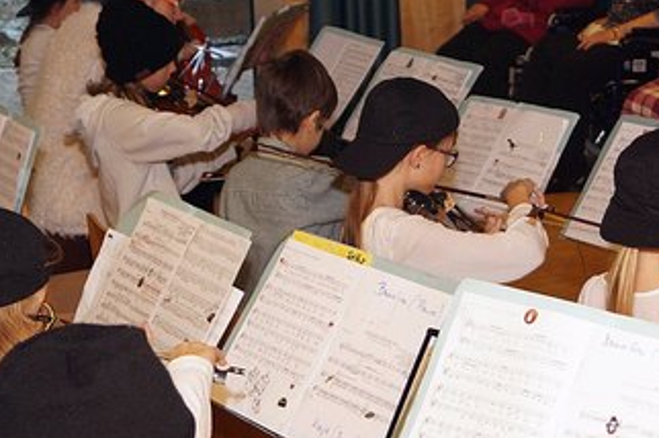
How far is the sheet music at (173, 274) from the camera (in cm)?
274.2
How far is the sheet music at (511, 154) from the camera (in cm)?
376.4
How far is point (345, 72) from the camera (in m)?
5.336
